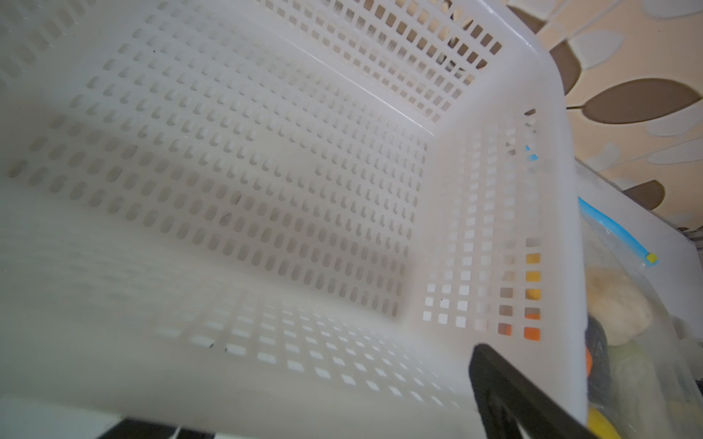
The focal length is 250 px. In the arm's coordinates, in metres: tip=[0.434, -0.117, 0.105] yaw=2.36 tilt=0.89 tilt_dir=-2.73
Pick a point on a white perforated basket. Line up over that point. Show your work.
White perforated basket: pixel (266, 190)
Where the gripper would land: (296, 339)
Gap right in the picture: about -0.031 m
Gap up in the picture: about 0.096 m
Picture right, in the arm's axes = (cos(yaw), sin(yaw)) = (cos(2.36), sin(2.36)) = (-0.710, 0.704)
Picture up, in the arm's axes = (-sin(yaw), cos(yaw)) = (-0.704, -0.710)
Move = gap right * picture right + gap up * picture up = -0.031 * (-0.710, 0.704) + 0.096 * (-0.704, -0.710) = (-0.046, -0.090) m
Goal = tip + move = (0.434, -0.117) + (-0.046, -0.090) = (0.388, -0.207) m
Distance to move = sqrt((-0.046)^2 + (-0.090)^2) = 0.101 m
Already lined up (within 0.02 m)? 0.101 >= 0.02, so no
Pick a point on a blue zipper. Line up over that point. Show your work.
Blue zipper: pixel (613, 228)
Where the gripper would land: (296, 339)
Gap right in the picture: about 0.394 m
Gap up in the picture: about 0.110 m
Picture right, in the arm's axes = (cos(yaw), sin(yaw)) = (cos(2.36), sin(2.36)) = (-0.710, 0.704)
Picture up, in the arm's axes = (-sin(yaw), cos(yaw)) = (-0.704, -0.710)
Move = gap right * picture right + gap up * picture up = 0.394 * (-0.710, 0.704) + 0.110 * (-0.704, -0.710) = (-0.357, 0.199) m
Goal = tip + move = (0.434, -0.117) + (-0.357, 0.199) = (0.077, 0.082) m
Distance to move = sqrt((-0.357)^2 + 0.199^2) = 0.409 m
Already lined up (within 0.02 m)? 0.409 >= 0.02, so no
